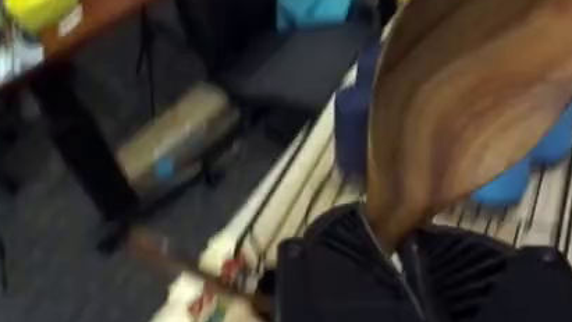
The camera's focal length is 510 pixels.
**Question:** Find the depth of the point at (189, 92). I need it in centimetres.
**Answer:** approx. 225.6 cm

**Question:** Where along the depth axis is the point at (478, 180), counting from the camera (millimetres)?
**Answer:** approx. 176 mm

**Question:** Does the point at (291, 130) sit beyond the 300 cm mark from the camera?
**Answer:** no

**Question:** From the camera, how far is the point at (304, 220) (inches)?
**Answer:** approx. 25.0 in

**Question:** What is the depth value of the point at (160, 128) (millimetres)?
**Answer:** approx. 2106 mm

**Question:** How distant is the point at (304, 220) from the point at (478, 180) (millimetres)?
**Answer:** approx. 466 mm

